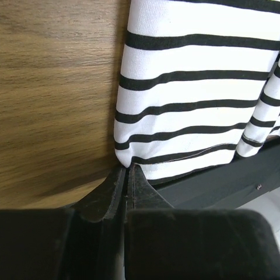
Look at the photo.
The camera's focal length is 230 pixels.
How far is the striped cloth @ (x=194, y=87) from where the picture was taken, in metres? Somewhere near 0.126 meters.
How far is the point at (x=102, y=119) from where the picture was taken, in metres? Somewhere near 0.118 meters.
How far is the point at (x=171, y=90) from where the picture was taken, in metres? Somewhere near 0.120 meters.
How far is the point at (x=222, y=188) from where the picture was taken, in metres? Somewhere near 0.270 meters.
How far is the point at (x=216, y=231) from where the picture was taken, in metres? Somewhere near 0.032 meters.
